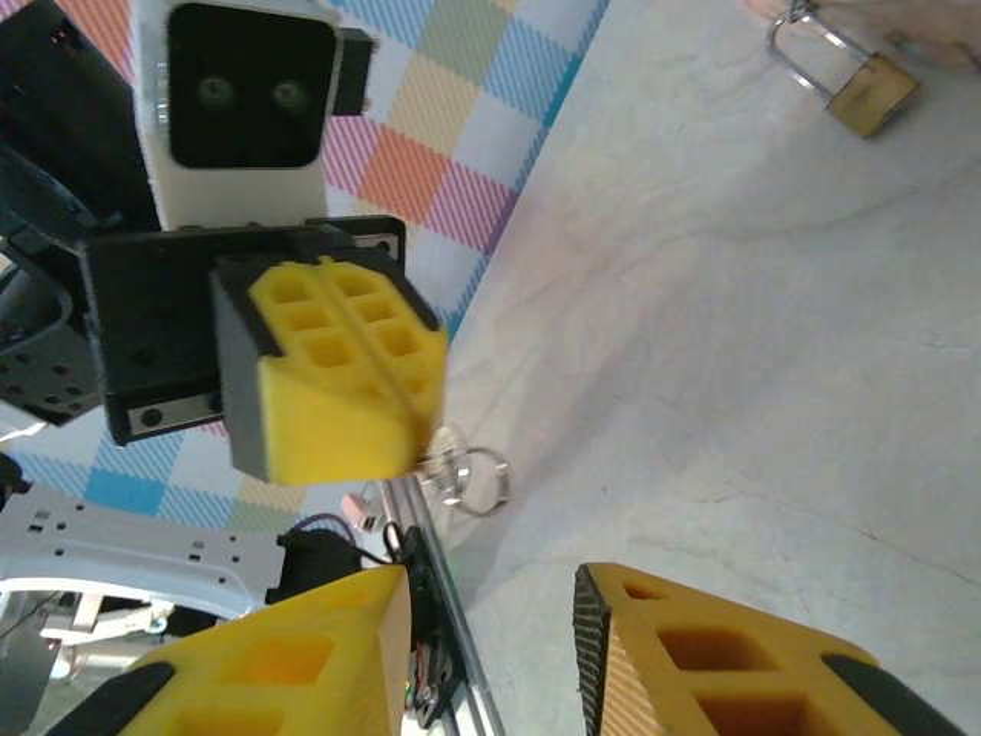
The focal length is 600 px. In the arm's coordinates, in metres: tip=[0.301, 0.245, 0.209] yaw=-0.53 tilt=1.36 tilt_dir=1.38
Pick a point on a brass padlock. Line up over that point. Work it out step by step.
Brass padlock: pixel (862, 86)
Where the gripper would land: right of the picture
Error right in the picture ≈ 0.068 m, ignoring height (the point only appears left of the landing spot because of the viewpoint)
Error up in the picture ≈ 0.252 m
Picture right, in the arm's axes = (cos(yaw), sin(yaw)) = (cos(-0.53), sin(-0.53)) = (0.863, -0.506)
Picture up, in the arm's axes = (-sin(yaw), cos(yaw)) = (0.506, 0.863)
Move = error right × picture right + error up × picture up = 0.068 × (0.863, -0.506) + 0.252 × (0.506, 0.863) = (0.186, 0.183) m
Goal = tip + move = (0.301, 0.245) + (0.186, 0.183) = (0.487, 0.428) m
Length of the move = √(0.186² + 0.183²) = 0.261 m
Already lined up (within 0.02 m)? 0.261 ≥ 0.02, so no
